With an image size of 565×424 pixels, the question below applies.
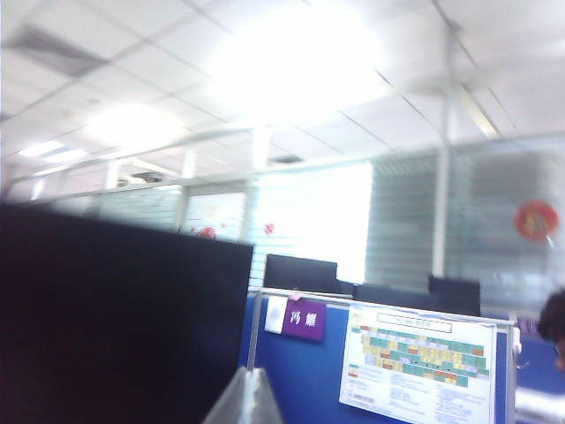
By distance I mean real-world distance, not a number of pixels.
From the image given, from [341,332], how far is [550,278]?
125.2cm

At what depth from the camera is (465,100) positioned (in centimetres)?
211.5

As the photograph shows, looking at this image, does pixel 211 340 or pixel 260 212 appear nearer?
pixel 211 340

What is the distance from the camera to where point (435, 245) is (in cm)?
180.7

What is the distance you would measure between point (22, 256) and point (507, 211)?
5.914 ft

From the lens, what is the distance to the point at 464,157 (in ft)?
6.259

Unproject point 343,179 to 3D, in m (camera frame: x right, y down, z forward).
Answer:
(0.281, -0.174, 2.086)

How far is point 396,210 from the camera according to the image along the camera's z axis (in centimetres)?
193.7

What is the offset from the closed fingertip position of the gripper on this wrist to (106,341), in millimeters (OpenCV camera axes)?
(-252, 145, 478)

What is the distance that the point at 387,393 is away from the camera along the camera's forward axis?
72.9 cm

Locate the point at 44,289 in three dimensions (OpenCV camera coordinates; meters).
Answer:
(-0.312, 0.097, 0.513)

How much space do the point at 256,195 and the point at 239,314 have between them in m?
1.530

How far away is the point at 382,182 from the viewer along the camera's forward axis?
2.010 m

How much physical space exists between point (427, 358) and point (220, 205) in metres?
1.758

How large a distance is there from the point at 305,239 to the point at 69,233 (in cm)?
159.1

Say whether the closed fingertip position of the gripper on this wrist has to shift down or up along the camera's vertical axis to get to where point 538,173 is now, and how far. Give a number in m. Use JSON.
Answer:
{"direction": "up", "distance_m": 0.210}

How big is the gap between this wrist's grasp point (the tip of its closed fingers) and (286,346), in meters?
0.799

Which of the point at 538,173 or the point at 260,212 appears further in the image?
the point at 260,212

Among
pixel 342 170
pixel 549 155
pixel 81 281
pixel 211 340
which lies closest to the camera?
pixel 81 281

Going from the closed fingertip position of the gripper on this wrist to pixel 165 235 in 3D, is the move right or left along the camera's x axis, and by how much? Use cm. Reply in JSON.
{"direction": "left", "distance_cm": 19.1}

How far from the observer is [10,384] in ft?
1.578

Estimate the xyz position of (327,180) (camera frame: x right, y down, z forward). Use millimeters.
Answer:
(197, -172, 2120)

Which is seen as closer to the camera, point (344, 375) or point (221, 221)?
point (344, 375)

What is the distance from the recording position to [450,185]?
189.8 cm

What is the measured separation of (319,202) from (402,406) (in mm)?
1448

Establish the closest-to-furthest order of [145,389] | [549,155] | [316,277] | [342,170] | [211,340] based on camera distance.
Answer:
[145,389] < [211,340] < [316,277] < [549,155] < [342,170]

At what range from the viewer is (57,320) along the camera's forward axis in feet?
1.722
